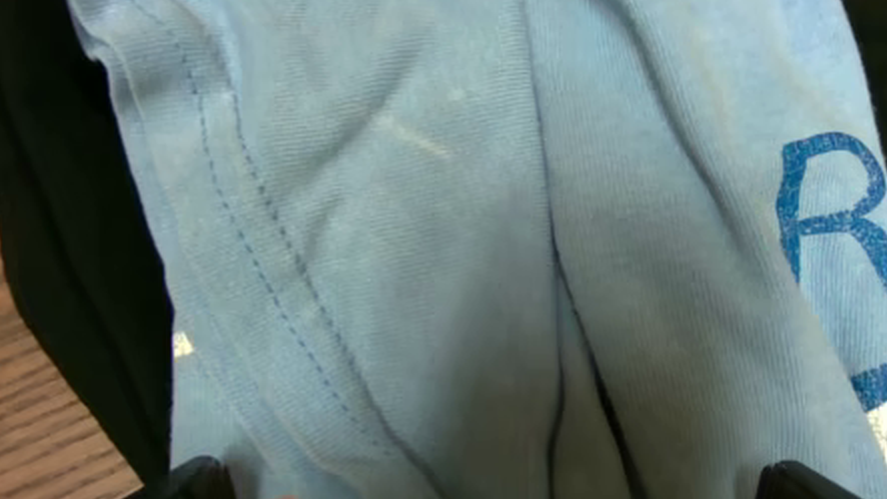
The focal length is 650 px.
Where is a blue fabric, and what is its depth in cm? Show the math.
Location: (495, 115)
Edges: (174, 305), (884, 180)
Span in the image = sqrt((884 - 174)^2 + (305 - 180)^2) = 721 px
Actual span ≈ 12.6 cm
Depth = focal length * actual span / span in the image = 650 * 12.6 / 721 = 11.4 cm
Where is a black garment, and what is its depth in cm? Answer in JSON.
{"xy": [79, 251], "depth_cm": 10.4}
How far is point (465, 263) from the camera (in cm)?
10.7
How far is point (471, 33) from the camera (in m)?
0.115
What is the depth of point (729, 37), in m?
0.113
